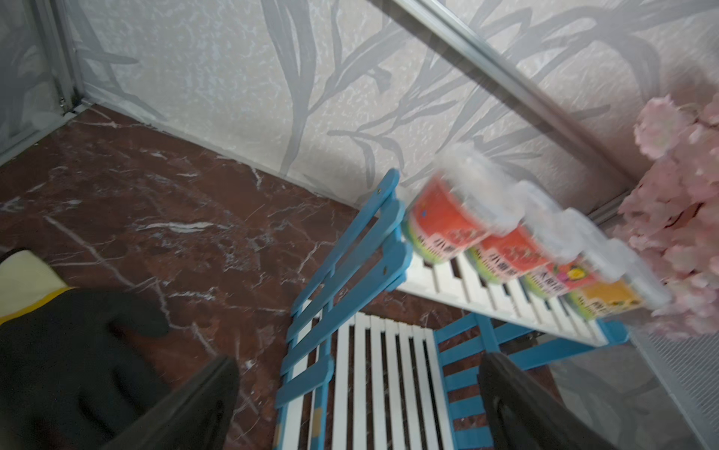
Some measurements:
Check whether the black glove sits less than 22 in away from the jaw tips. Reply YES or NO.
=> YES
